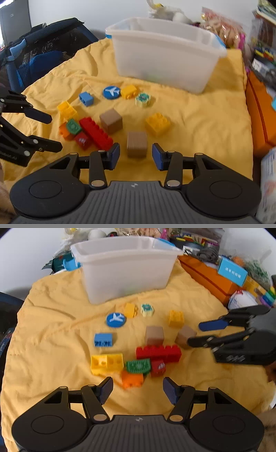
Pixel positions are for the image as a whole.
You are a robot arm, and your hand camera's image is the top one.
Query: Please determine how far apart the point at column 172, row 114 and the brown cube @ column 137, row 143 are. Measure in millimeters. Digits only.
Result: 107
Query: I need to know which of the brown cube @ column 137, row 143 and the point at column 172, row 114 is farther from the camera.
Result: point at column 172, row 114
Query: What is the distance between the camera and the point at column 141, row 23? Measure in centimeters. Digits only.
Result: 33.6
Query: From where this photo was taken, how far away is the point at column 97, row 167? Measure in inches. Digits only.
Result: 2.8
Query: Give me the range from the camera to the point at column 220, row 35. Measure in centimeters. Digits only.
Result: 38.3
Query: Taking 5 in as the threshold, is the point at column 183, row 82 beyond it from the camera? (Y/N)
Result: Y
